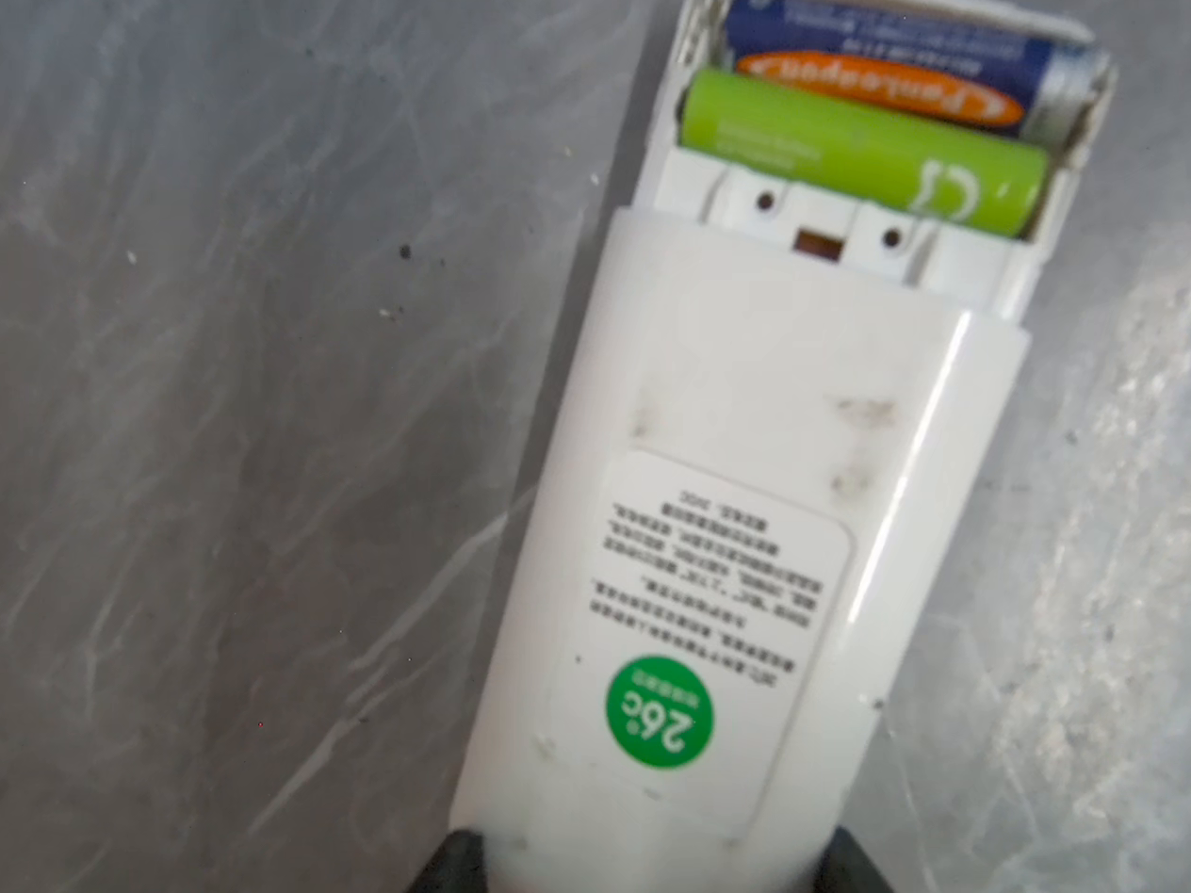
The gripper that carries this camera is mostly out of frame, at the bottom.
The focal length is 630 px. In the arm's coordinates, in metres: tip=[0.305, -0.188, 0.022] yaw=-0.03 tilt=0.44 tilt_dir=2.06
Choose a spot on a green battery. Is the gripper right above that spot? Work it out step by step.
Green battery: pixel (907, 163)
Where the gripper would land: (644, 870)
Offset right in the picture ≈ 0.032 m
Offset up in the picture ≈ 0.090 m
Picture right, in the arm's axes = (cos(yaw), sin(yaw)) = (cos(-0.03), sin(-0.03)) = (1.000, -0.030)
Picture up, in the arm's axes = (-sin(yaw), cos(yaw)) = (0.030, 1.000)
Move = offset right × picture right + offset up × picture up = 0.032 × (1.000, -0.030) + 0.090 × (0.030, 1.000) = (0.035, 0.089) m
New position = tip + move = (0.305, -0.188) + (0.035, 0.089) = (0.340, -0.099) m
Distance to move = √(0.035² + 0.089²) = 0.096 m
Lined up (within 0.02 m)? 0.096 ≥ 0.02, so no
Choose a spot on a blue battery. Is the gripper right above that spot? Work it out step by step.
Blue battery: pixel (983, 76)
Where the gripper would land: (644, 870)
Offset right in the picture ≈ 0.041 m
Offset up in the picture ≈ 0.099 m
Picture right, in the arm's axes = (cos(yaw), sin(yaw)) = (cos(-0.03), sin(-0.03)) = (1.000, -0.030)
Picture up, in the arm's axes = (-sin(yaw), cos(yaw)) = (0.030, 1.000)
Move = offset right × picture right + offset up × picture up = 0.041 × (1.000, -0.030) + 0.099 × (0.030, 1.000) = (0.044, 0.098) m
New position = tip + move = (0.305, -0.188) + (0.044, 0.098) = (0.349, -0.090) m
Distance to move = √(0.044² + 0.098²) = 0.107 m
Lined up (within 0.02 m)? 0.107 ≥ 0.02, so no
